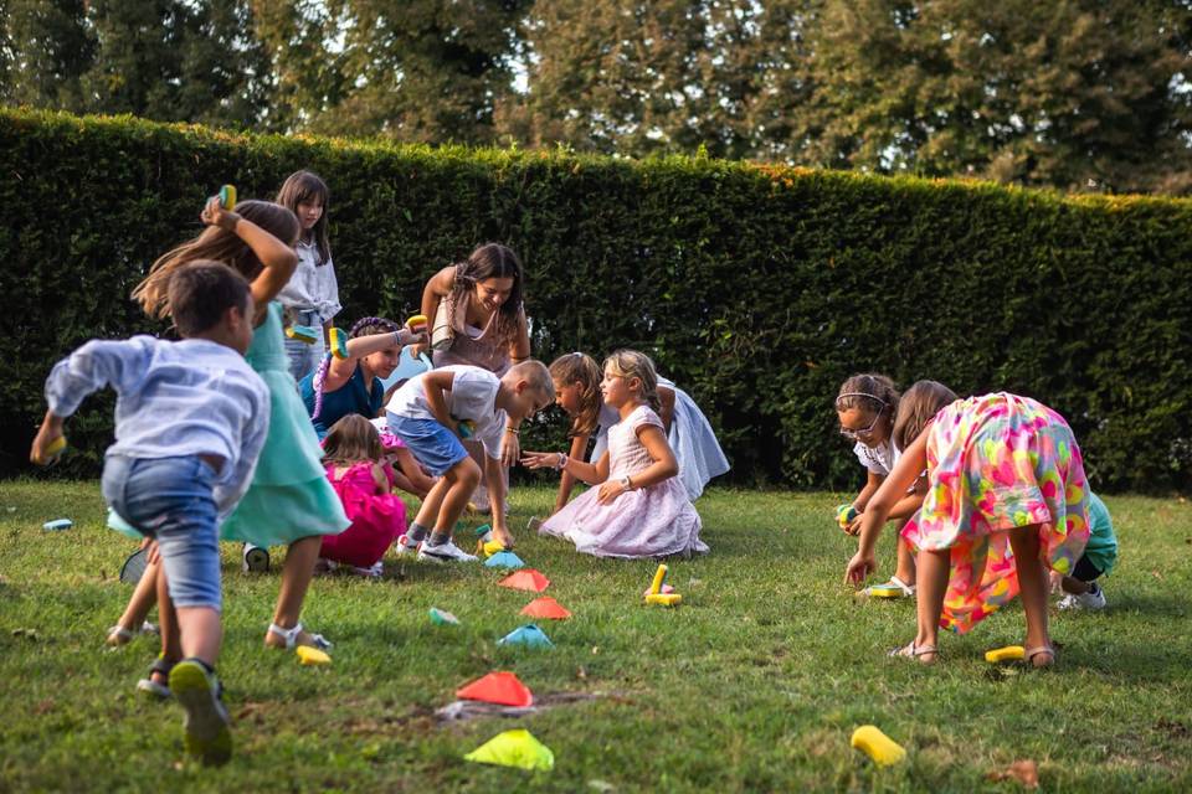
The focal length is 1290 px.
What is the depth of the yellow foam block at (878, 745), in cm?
363.9
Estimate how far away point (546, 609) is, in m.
5.328
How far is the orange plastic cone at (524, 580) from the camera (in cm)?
605.5
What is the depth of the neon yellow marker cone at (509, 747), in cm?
335.7
